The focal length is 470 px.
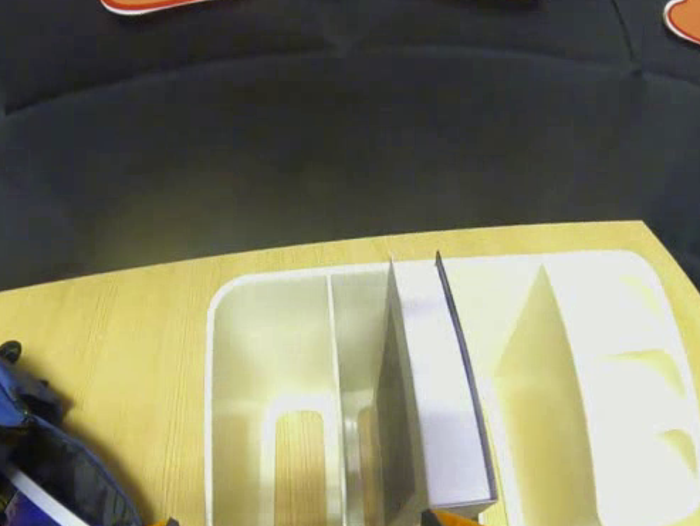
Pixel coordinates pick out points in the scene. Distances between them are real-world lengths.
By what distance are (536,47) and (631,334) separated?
301 mm

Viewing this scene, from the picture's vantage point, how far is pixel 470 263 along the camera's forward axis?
345 millimetres

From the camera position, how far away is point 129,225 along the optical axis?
533 mm

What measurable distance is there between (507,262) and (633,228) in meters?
0.483

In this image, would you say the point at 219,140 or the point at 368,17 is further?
the point at 219,140

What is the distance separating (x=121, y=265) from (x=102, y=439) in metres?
0.287

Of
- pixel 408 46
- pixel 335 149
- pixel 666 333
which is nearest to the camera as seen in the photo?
pixel 666 333

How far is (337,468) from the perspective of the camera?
394 millimetres

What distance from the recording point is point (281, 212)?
55.6cm

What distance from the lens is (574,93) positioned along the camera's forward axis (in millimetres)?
416

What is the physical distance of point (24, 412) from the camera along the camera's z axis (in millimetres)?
341

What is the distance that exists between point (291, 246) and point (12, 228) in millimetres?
391

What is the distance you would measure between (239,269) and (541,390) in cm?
42.4

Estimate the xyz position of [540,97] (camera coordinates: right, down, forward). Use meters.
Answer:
(0.204, -0.203, 0.423)

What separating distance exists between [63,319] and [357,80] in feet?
1.737

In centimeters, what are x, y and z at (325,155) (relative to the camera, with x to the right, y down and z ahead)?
(-2.3, -13.4, 48.6)

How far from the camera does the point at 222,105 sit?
407 millimetres

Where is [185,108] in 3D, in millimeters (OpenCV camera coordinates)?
(-152, -176, 401)

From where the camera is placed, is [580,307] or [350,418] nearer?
[580,307]

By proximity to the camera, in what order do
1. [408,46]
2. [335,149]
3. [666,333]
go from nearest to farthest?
1. [666,333]
2. [408,46]
3. [335,149]

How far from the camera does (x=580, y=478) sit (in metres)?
0.257

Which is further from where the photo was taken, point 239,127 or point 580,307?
point 239,127

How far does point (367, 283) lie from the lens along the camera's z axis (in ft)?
1.138
